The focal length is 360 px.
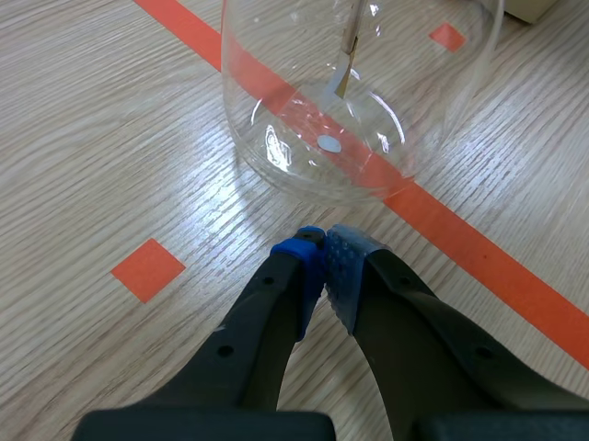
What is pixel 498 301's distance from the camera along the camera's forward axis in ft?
0.470

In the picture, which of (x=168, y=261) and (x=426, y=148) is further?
(x=426, y=148)

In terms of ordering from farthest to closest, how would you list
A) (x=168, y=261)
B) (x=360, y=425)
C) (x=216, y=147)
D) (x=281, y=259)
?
(x=216, y=147)
(x=168, y=261)
(x=360, y=425)
(x=281, y=259)

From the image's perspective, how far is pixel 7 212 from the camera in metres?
0.145

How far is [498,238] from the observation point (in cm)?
15.6

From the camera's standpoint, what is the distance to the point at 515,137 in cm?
18.4

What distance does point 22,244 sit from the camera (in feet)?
0.458

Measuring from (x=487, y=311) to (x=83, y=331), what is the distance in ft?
0.495

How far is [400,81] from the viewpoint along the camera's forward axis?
196mm

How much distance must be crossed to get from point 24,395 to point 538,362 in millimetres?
180

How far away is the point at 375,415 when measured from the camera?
122 millimetres

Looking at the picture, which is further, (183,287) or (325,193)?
(325,193)

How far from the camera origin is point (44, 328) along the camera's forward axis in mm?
127

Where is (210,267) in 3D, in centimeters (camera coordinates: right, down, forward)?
(-3.4, 1.5, 14.1)

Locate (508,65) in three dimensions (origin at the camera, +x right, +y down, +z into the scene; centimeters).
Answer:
(12.4, -9.6, 21.0)

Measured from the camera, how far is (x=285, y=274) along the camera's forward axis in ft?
0.298

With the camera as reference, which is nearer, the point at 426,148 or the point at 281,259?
the point at 281,259

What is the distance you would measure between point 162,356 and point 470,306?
0.384 ft

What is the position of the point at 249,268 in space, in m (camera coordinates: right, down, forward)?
(-0.019, 0.016, 0.142)

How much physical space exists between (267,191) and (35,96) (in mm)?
124

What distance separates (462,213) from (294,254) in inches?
3.80

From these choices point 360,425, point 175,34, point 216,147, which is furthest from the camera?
point 175,34

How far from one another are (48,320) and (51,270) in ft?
0.062
